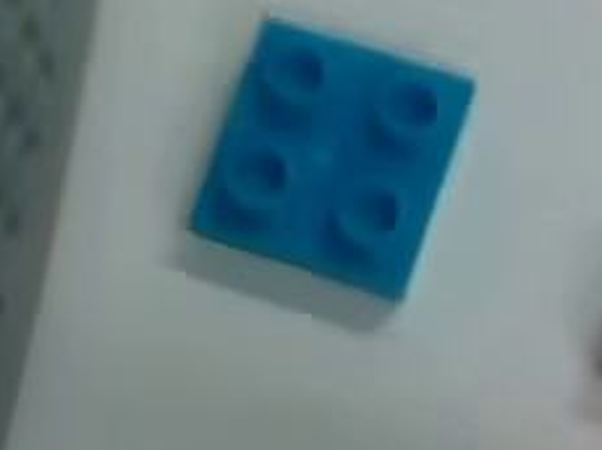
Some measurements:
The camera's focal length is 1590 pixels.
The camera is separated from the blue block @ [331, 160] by 8.5 in.
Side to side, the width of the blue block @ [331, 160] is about 1.2 in.
